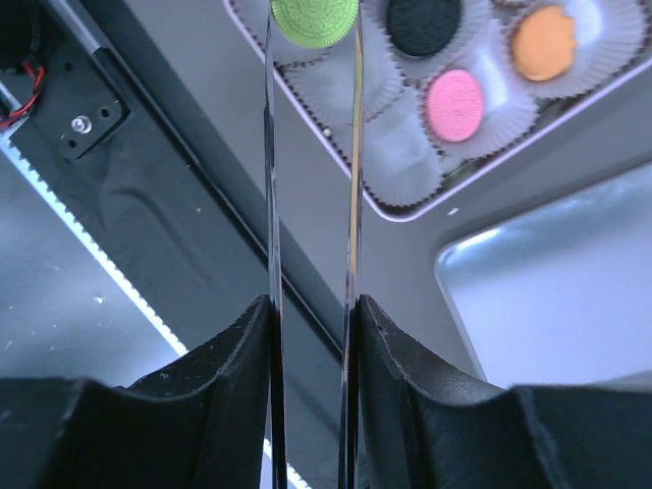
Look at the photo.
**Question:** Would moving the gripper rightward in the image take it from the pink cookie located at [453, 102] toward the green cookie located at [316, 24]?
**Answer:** No.

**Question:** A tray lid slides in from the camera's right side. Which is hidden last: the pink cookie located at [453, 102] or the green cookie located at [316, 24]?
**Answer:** The green cookie.

